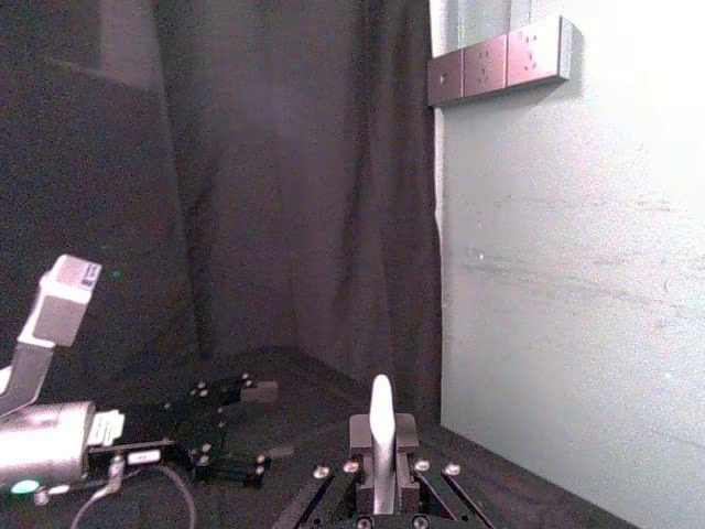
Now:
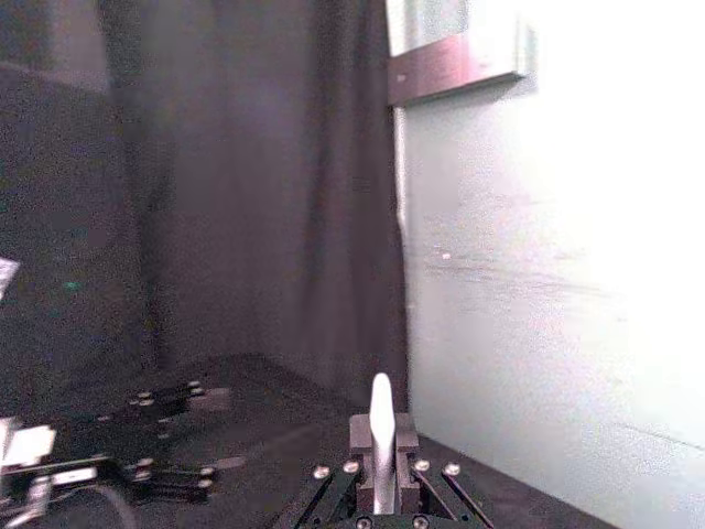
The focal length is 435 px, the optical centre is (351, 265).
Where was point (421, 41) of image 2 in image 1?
[463, 42]
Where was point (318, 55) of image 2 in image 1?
[360, 56]
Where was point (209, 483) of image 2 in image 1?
[263, 470]
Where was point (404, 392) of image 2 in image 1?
[437, 390]
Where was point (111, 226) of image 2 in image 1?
[161, 222]
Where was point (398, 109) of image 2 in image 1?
[438, 110]
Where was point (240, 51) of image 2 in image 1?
[285, 53]
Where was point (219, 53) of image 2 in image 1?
[265, 55]
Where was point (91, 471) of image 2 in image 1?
[157, 453]
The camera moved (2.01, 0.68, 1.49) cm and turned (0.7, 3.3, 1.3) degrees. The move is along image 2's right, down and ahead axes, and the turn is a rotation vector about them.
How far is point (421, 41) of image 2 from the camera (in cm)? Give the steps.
In image 1: (463, 42)
Lens distortion: small
Corrected for the turn = (463, 42) rotated by (-0.7, -3.3, -1.3) degrees = (431, 49)
Disparity in x = 431 − 421 = 10 px
Pixels from centre = 431 − 351 = 80 px
Depth = (focal length × move right − pixels from centre × move ahead) / disparity = (435 × 2.01 − 80 × 1.49) / 10 = (874.35 − 119.2) / 10 = 755.15 / 10 = 75.5 cm
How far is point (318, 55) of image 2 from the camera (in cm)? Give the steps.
In image 1: (360, 56)
Lens distortion: small
Corrected for the turn = (360, 56) rotated by (-0.7, -3.3, -1.3) degrees = (330, 62)
Disparity in x = 330 − 318 = 12 px
Pixels from centre = 330 − 351 = -21 px
Depth = (focal length × move right − pixels from centre × move ahead) / disparity = (435 × 2.01 − (-21) × 1.49) / 12 = (874.35 − (-31.29)) / 12 = 905.64 / 12 = 75.5 cm
